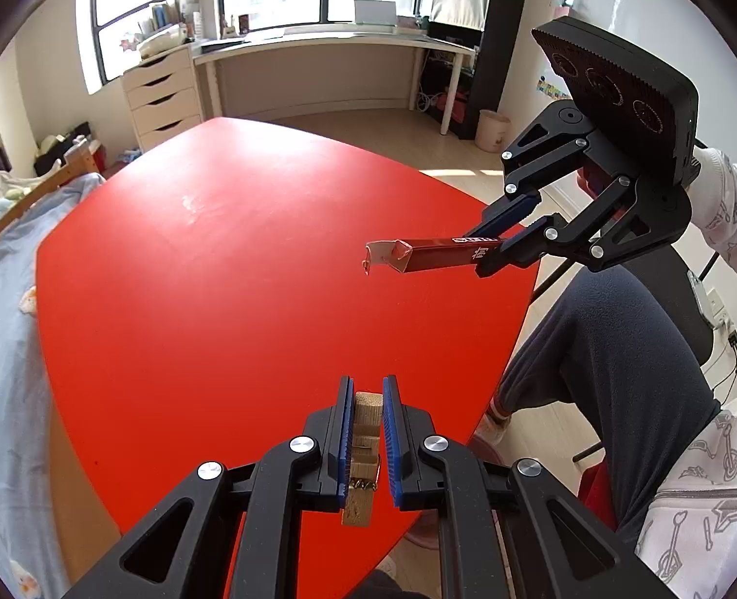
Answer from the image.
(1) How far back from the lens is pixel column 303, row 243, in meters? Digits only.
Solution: 0.305
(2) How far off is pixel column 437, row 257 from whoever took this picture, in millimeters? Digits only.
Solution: 148
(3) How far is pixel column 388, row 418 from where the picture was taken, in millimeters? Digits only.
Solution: 93
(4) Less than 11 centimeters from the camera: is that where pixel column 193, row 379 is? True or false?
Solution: false
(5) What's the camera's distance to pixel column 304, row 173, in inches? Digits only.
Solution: 15.2
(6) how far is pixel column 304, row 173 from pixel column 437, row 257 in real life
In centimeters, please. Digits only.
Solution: 31.1
